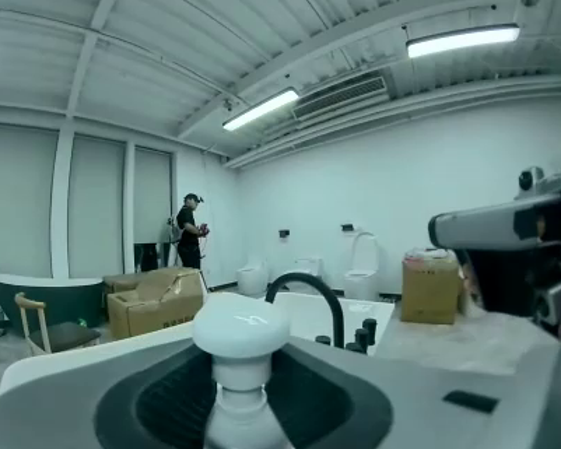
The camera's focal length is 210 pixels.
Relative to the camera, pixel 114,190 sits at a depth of 2.46 m.
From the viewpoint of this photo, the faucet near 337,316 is 0.44 m away.
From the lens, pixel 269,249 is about 4.09 m away.
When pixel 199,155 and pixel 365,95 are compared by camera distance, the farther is pixel 199,155.
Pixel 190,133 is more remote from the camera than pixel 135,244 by 0.60 m.
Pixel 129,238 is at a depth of 2.53 m.
